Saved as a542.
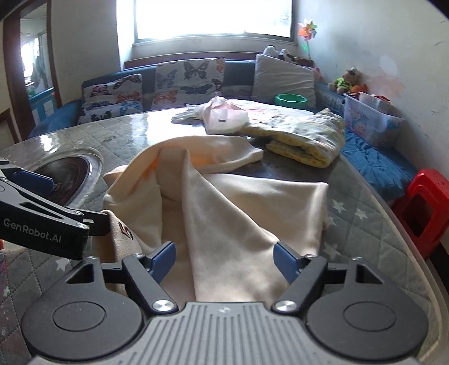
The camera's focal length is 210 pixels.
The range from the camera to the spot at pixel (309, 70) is one hundred sixty-four centimetres.
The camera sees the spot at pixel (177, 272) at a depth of eighteen centimetres.
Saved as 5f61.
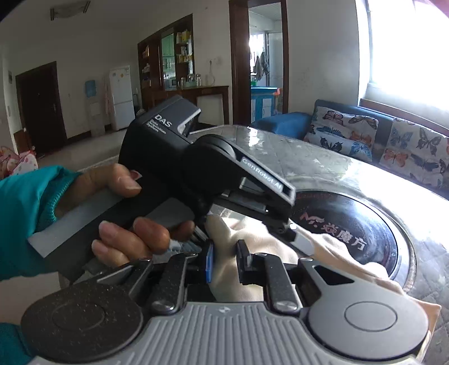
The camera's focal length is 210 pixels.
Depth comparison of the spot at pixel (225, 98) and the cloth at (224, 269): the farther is the spot at pixel (225, 98).
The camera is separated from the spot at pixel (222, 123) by two hundred ninety-five centimetres.
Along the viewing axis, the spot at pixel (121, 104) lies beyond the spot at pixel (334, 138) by two hundred thirty-two centimetres.
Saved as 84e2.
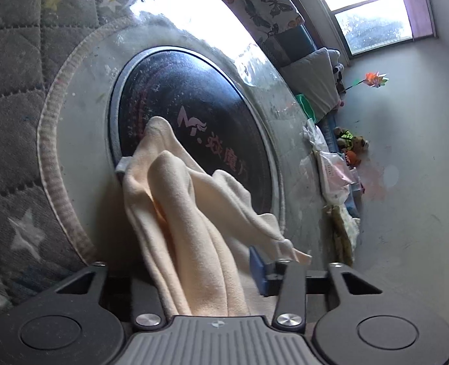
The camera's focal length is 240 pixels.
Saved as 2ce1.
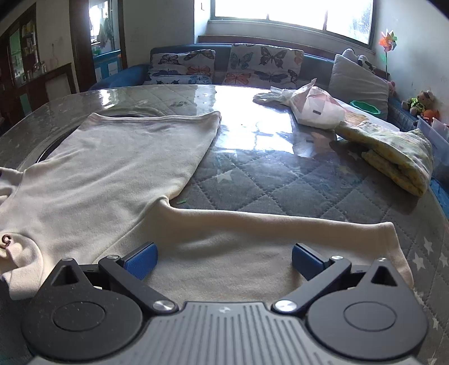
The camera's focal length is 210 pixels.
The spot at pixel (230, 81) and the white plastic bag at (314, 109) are one hundred forty-eight centimetres apart.
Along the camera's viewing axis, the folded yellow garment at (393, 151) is twenty-three centimetres out.
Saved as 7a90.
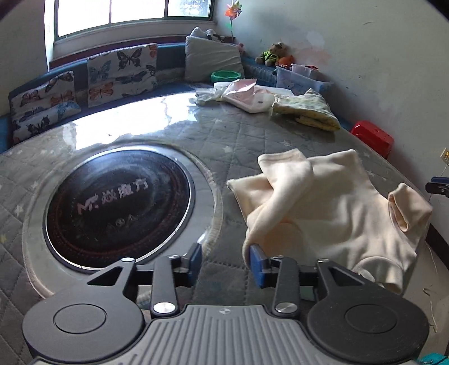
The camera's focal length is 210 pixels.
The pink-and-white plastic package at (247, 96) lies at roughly forty-seven centimetres from the camera.
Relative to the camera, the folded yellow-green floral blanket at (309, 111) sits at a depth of forty-seven centimetres.
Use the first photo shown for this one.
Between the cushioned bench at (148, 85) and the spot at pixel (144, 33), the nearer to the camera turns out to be the cushioned bench at (148, 85).
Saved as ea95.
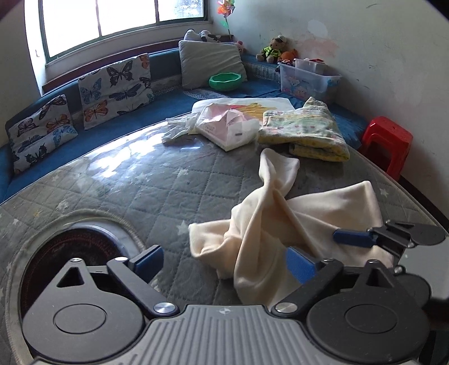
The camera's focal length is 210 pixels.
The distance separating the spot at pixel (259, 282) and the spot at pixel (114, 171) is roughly thirty-four centimetres.
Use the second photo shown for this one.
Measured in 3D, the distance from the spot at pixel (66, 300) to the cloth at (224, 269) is eleven centimetres.
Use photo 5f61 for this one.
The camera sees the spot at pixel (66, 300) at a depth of five centimetres.
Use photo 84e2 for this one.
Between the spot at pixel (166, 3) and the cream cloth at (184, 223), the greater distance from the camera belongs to the spot at pixel (166, 3).
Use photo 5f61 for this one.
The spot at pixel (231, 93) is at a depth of two hundred sixty-three centimetres.
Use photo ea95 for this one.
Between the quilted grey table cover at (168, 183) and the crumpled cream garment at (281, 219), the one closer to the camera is the crumpled cream garment.
